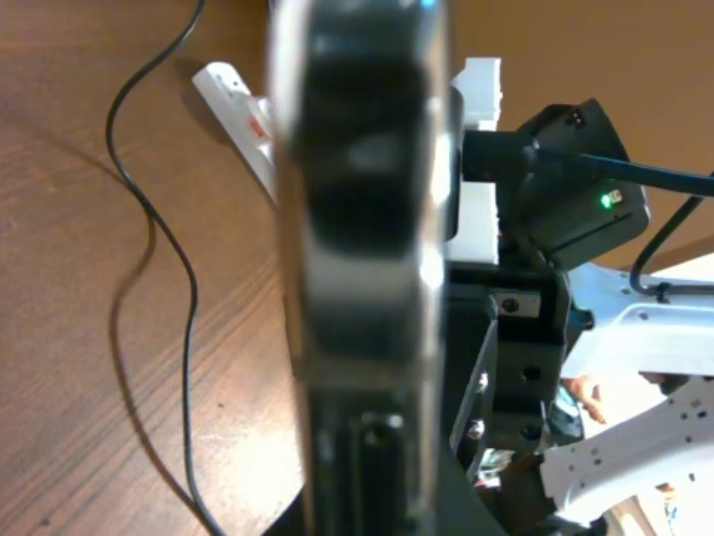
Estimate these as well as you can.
Give me the range from the camera to the point at column 87, row 177. 386 millimetres
What depth does the camera see the point at column 238, row 389 at? 411 millimetres
Please report the distance between the lens and the point at column 103, row 378. 327 millimetres
depth of the point at column 540, row 389 179 millimetres
distance camera the point at column 496, row 54 772 millimetres
